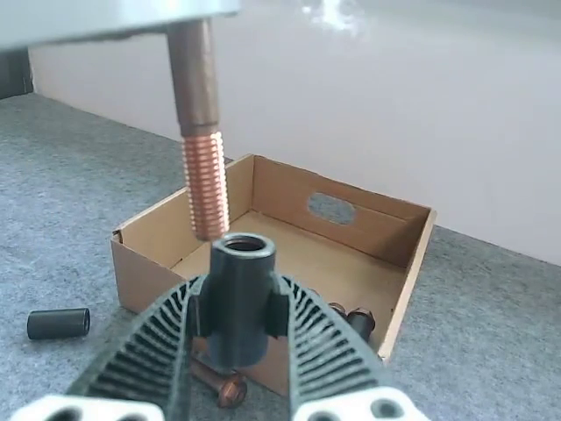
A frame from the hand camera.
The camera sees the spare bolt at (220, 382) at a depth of 9 in.
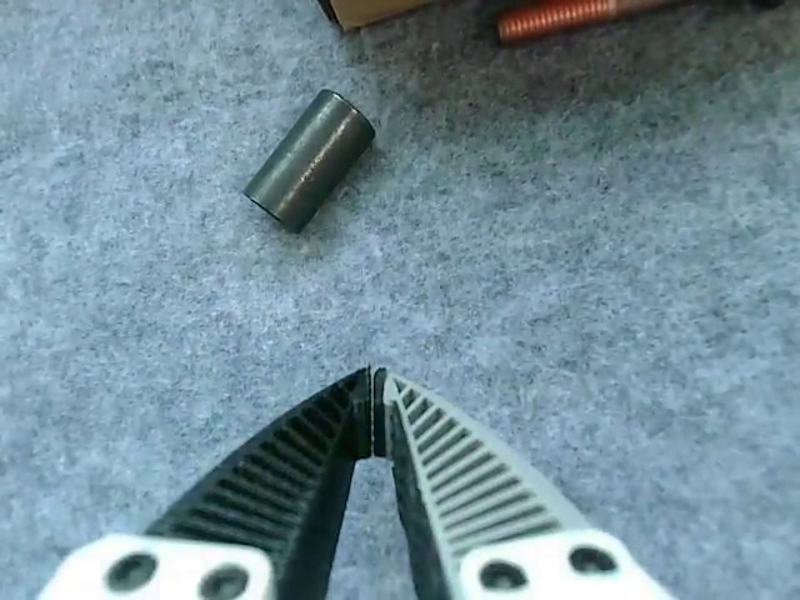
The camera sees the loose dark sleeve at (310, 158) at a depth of 5 in.
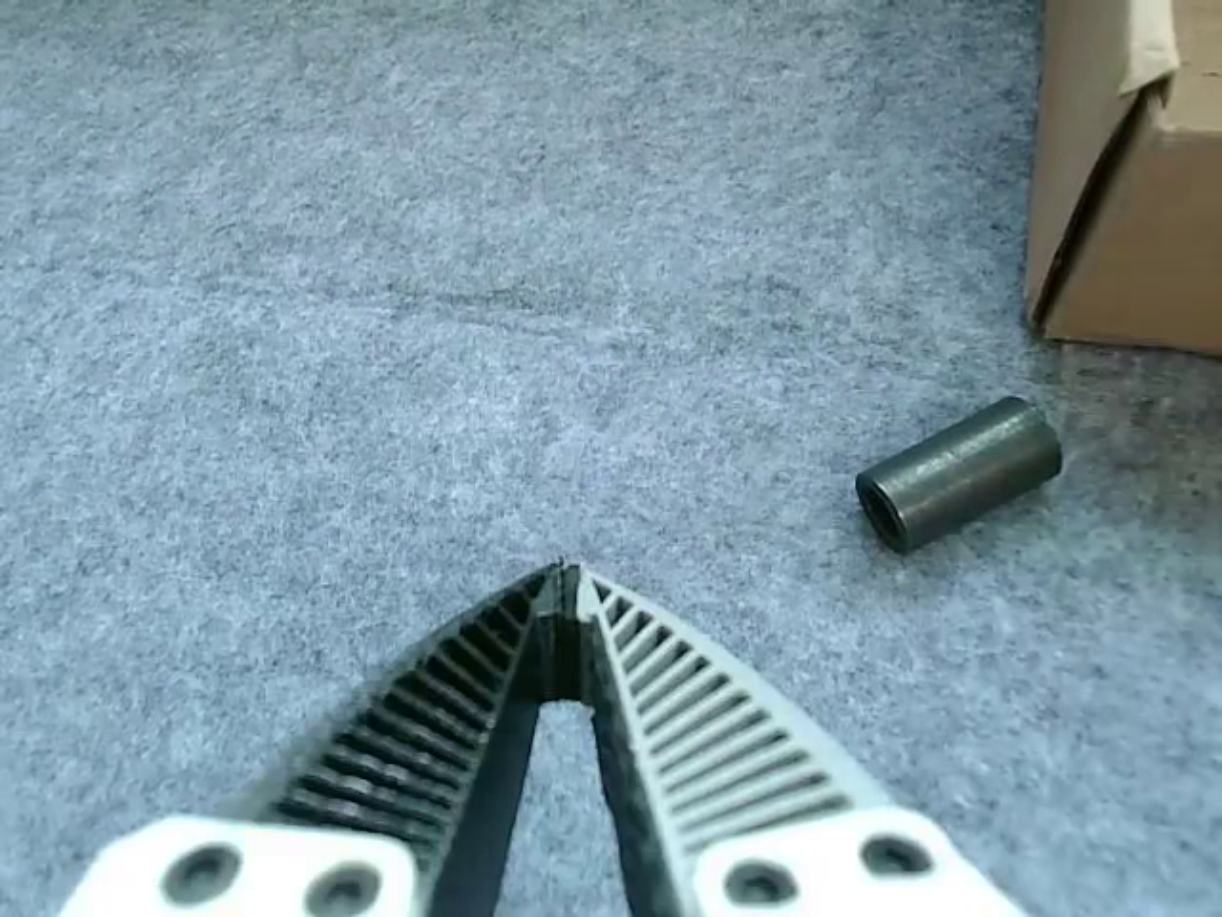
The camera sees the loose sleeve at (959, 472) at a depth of 6 in.
